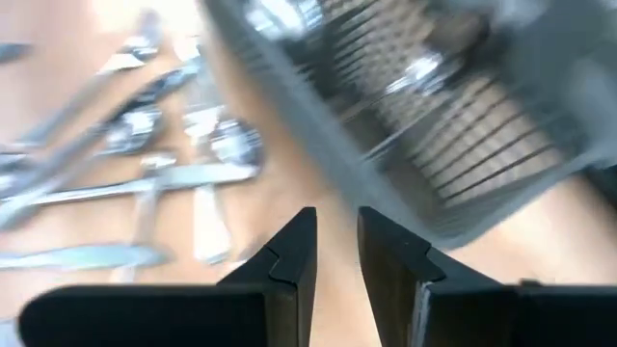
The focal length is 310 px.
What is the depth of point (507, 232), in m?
0.272
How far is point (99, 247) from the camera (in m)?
0.286
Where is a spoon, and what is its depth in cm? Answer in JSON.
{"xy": [138, 51], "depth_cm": 35.3}
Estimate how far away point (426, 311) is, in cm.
5.7
